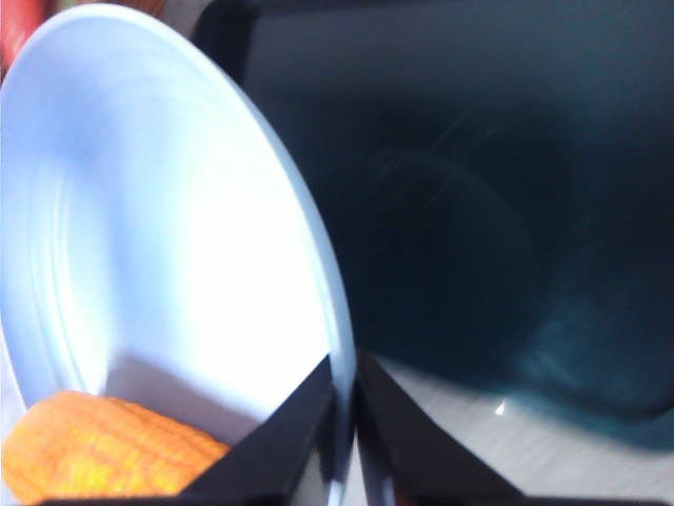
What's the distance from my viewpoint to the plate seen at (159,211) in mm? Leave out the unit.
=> 172
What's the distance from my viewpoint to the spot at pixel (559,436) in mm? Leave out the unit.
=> 172
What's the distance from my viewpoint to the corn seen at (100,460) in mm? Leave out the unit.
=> 147
